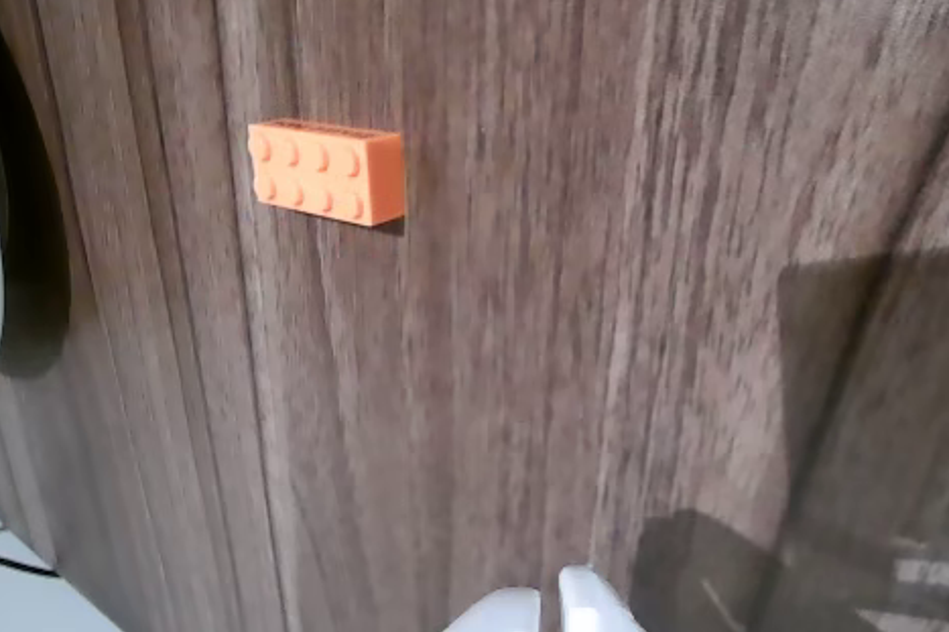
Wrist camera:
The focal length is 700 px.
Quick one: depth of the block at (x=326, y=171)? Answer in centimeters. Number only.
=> 14.3
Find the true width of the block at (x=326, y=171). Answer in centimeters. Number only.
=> 1.8
